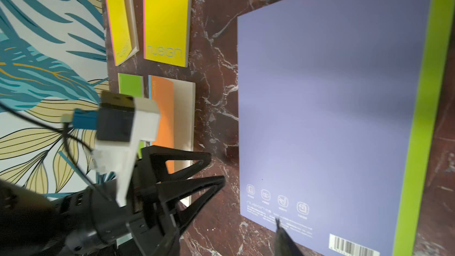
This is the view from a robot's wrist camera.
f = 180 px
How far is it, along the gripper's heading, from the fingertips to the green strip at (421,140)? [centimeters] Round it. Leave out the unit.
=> 4
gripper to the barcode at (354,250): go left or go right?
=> right
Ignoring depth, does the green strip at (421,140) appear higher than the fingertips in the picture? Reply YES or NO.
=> YES
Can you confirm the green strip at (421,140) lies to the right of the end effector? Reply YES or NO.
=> YES
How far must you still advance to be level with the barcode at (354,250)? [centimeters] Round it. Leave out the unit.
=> 4
